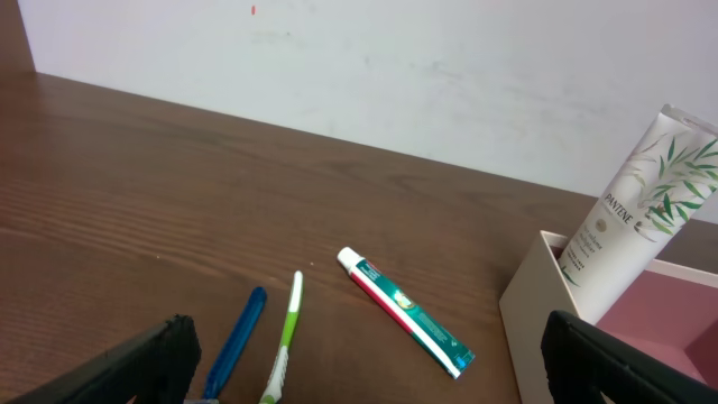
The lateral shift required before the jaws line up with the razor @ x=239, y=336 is 8.8 cm to the left.
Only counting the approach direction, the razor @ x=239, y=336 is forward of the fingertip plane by 12.2 cm.
